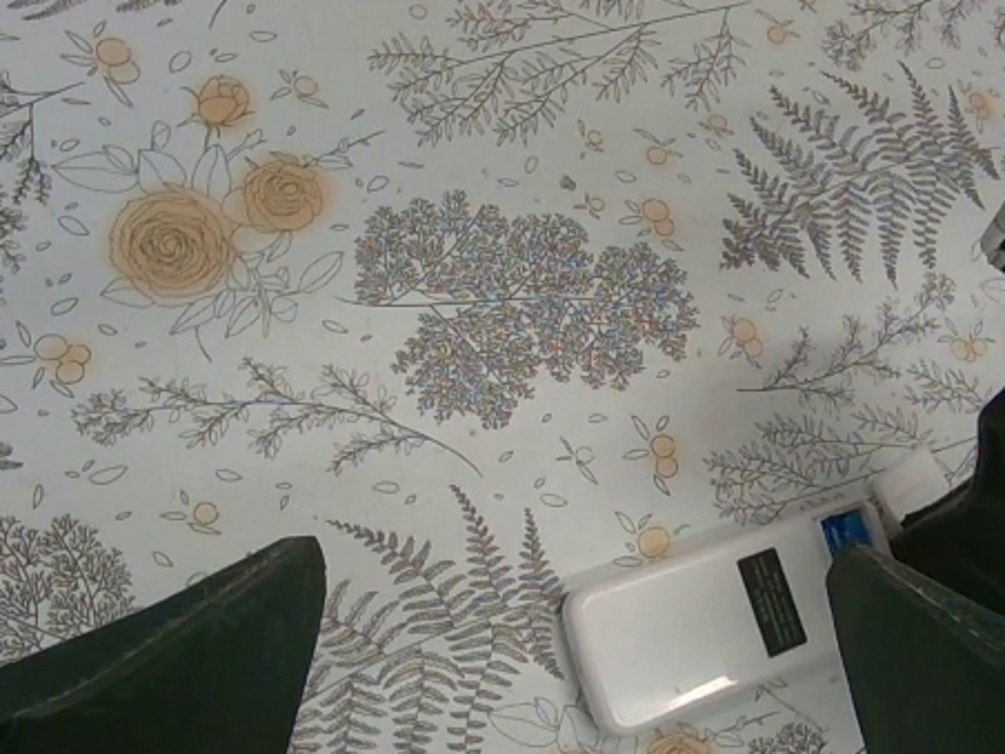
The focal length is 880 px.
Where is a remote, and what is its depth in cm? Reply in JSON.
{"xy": [748, 628], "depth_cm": 31.2}
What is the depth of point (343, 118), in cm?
31.8
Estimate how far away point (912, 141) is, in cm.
39.3
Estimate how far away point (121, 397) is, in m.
0.282
